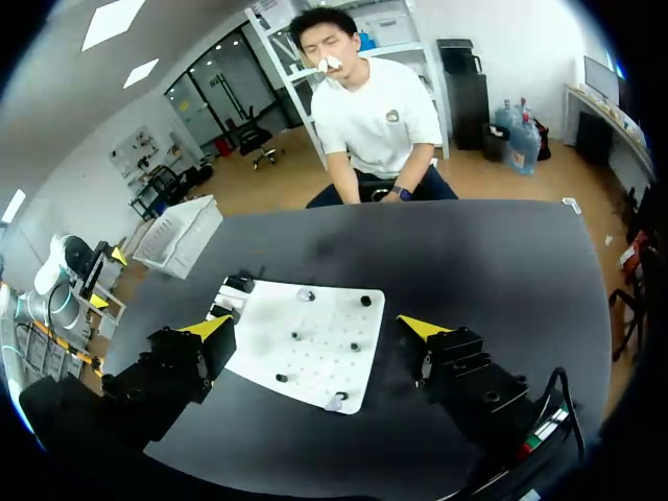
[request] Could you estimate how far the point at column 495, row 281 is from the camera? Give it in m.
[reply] 0.218
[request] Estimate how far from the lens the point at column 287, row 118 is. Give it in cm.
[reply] 353.2
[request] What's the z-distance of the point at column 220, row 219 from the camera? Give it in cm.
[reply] 58.6
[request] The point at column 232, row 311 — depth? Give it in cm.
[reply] 31.1
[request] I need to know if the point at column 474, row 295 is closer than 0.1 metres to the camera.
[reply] no
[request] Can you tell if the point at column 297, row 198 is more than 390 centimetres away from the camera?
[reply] no
